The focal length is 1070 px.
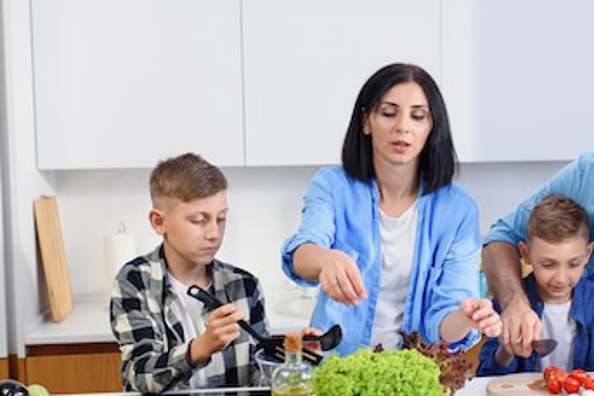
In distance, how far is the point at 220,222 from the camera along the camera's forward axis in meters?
2.41

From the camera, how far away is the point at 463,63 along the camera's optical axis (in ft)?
12.3

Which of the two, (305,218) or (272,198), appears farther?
(272,198)

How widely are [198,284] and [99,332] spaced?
1072 mm

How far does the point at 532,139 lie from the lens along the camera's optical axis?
3812 mm

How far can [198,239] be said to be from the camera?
238 centimetres

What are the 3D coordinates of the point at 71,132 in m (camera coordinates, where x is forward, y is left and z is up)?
(3.70, 0.75, 0.22)

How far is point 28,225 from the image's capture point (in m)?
3.49

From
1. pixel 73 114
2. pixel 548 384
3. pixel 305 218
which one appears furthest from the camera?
pixel 73 114

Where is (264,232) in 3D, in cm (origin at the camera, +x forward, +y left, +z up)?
(407, 12, -13)

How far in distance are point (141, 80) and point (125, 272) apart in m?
1.44

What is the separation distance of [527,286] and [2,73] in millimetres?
1775

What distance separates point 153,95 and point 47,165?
0.42 meters

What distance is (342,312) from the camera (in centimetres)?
254

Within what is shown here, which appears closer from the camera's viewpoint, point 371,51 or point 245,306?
point 245,306

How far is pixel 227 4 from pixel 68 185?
917mm

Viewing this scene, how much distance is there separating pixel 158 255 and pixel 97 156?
53.8 inches

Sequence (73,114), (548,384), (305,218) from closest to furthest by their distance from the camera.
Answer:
(548,384), (305,218), (73,114)

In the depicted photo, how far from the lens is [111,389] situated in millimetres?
3440

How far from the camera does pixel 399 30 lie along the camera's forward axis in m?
3.73

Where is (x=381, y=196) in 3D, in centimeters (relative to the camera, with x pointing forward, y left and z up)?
(260, -21, 0)

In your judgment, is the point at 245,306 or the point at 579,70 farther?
the point at 579,70

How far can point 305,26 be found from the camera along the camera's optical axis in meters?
3.71
